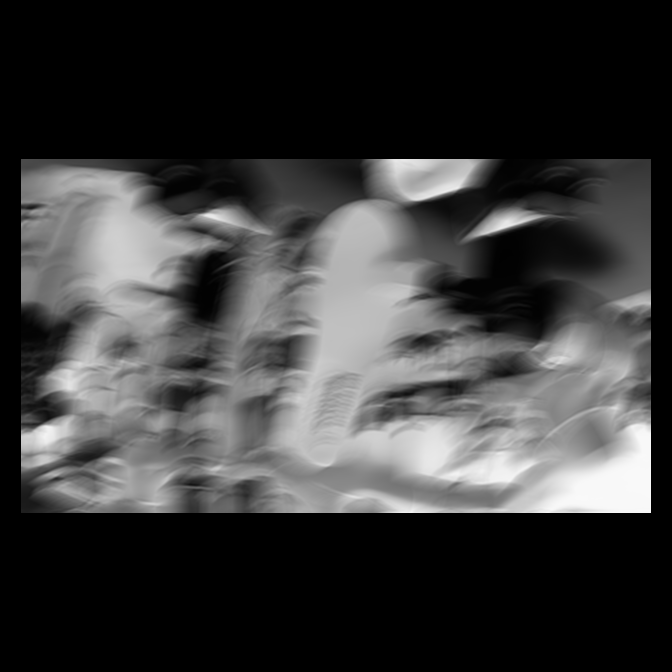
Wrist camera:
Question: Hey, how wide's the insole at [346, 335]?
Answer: 76 mm

